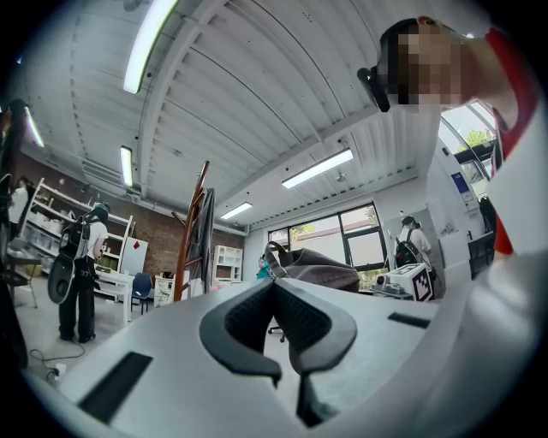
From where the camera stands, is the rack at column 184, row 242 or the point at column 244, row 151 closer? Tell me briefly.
That's the rack at column 184, row 242.
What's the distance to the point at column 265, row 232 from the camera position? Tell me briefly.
That's 14.7 feet.
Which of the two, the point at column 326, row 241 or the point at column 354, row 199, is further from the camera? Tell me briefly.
The point at column 326, row 241 lies farther out.
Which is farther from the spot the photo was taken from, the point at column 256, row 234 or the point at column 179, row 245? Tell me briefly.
My answer is the point at column 256, row 234.
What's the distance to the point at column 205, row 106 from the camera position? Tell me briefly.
It's 3.8 feet away.
